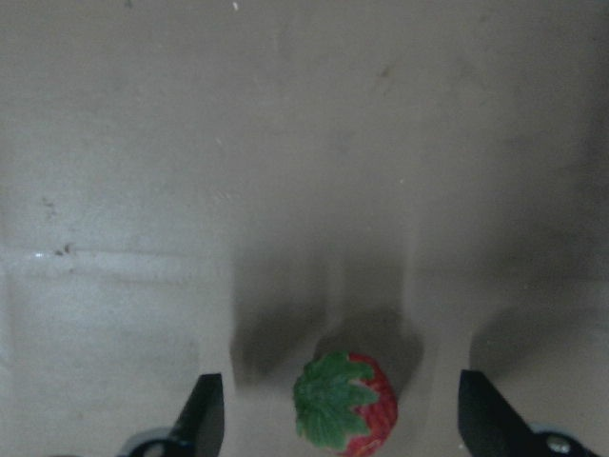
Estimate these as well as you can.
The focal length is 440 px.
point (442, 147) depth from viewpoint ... 13.5 cm
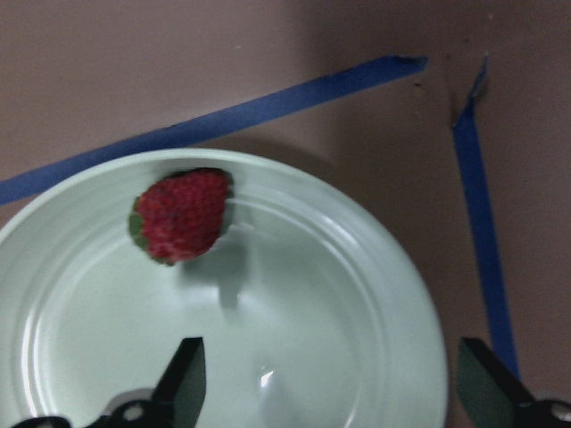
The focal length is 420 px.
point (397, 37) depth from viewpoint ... 16.6 cm
